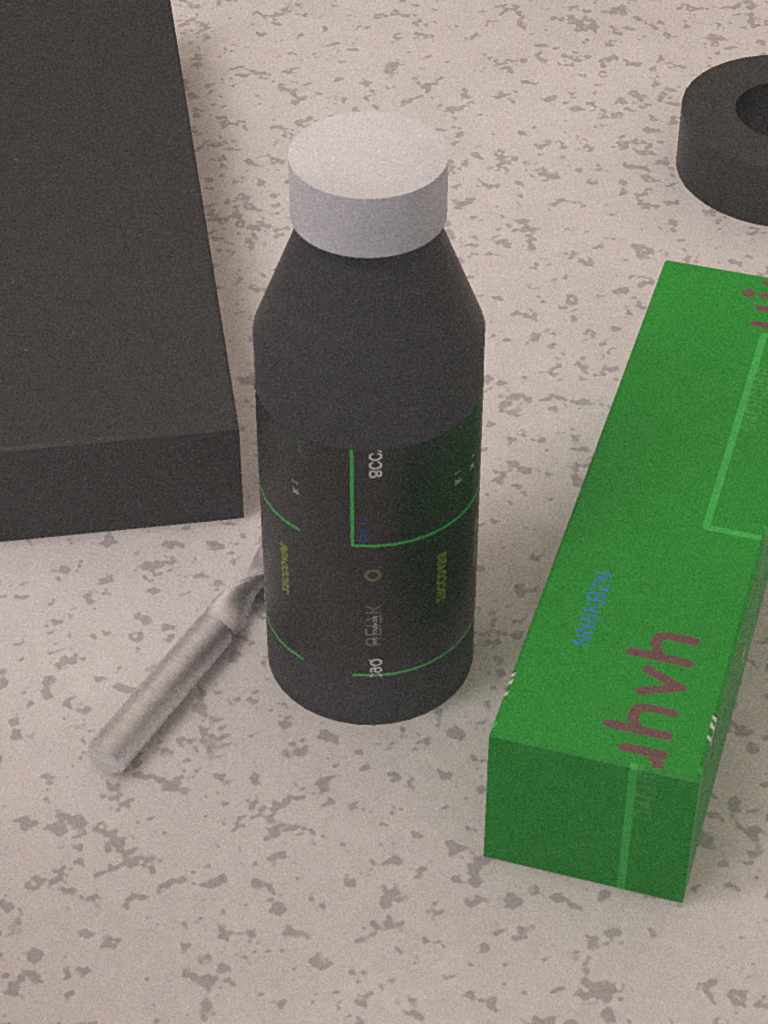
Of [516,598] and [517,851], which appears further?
[516,598]

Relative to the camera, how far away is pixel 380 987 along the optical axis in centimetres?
44.1

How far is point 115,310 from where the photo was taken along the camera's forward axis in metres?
0.557

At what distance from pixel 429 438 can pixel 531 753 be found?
6.4cm

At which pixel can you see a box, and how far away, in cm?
(645,606), 46.7 cm

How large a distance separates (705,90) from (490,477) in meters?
0.164

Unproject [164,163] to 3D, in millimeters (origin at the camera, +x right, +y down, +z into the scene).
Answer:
(-59, -93, 607)

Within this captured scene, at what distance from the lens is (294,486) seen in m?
0.455

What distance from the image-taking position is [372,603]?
1.537 ft

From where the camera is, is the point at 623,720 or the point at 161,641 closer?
the point at 623,720

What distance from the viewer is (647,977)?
44.3 centimetres

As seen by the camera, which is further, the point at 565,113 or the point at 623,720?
the point at 565,113

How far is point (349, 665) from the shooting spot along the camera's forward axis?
1.579 feet

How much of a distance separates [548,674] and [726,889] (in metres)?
0.058

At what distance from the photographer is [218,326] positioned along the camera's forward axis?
21.75 inches

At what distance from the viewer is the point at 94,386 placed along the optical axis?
53.5cm

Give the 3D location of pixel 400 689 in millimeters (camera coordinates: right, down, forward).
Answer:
(4, 38, 487)

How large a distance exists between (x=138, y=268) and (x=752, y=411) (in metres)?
0.160
